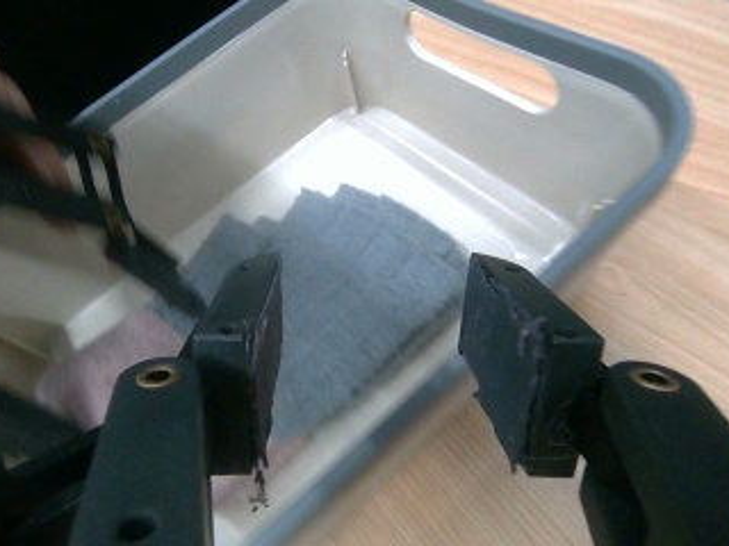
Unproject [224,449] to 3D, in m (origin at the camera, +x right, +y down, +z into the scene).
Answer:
(-0.022, 0.027, 0.075)

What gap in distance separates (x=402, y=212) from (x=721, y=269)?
137mm

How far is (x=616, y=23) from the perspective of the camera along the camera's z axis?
11.97 inches

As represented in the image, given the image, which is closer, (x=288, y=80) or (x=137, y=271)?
(x=137, y=271)

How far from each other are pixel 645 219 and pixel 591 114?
0.243ft

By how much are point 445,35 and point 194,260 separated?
8.58 inches

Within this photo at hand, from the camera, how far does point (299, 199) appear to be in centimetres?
25.0

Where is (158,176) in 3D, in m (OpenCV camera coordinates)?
(-0.106, -0.050, 0.247)

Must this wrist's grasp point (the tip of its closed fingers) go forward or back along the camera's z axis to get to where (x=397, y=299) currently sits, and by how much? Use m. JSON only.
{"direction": "forward", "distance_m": 0.106}

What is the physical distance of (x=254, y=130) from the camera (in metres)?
0.27

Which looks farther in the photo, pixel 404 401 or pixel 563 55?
pixel 563 55

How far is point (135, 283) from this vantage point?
0.864 ft

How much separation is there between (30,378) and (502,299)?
24.8 centimetres

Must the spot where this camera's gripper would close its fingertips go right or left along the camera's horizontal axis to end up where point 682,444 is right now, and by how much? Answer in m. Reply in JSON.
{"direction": "right", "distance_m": 0.037}

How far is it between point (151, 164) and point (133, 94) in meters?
0.04

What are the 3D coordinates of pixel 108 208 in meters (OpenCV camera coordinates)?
(-0.079, -0.020, 0.146)

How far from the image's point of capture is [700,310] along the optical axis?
21.1 cm

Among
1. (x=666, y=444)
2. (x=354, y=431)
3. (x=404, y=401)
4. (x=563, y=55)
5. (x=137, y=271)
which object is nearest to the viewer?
(x=666, y=444)

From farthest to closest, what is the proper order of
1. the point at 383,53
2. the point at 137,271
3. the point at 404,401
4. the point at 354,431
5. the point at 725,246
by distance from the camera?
1. the point at 383,53
2. the point at 725,246
3. the point at 354,431
4. the point at 137,271
5. the point at 404,401

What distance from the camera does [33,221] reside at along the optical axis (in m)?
0.22

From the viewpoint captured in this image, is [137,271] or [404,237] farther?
[404,237]

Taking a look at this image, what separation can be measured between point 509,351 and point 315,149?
0.23m

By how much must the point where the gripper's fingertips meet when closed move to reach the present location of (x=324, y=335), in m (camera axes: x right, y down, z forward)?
(-0.017, 0.021, 0.102)

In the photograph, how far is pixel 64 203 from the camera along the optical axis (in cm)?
13.6

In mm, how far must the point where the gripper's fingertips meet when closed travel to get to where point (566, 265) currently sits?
59

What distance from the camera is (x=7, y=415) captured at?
144 mm

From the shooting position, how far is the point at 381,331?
0.21m
